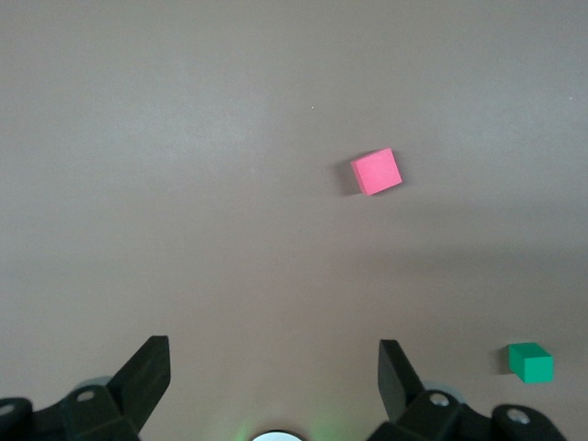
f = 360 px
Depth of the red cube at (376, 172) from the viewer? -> 56.6 cm
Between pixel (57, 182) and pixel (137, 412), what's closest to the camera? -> Pixel (137, 412)
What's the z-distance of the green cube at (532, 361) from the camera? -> 62.5 cm
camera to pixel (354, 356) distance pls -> 68.5 cm
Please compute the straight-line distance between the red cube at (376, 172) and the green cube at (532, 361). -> 44.1 cm
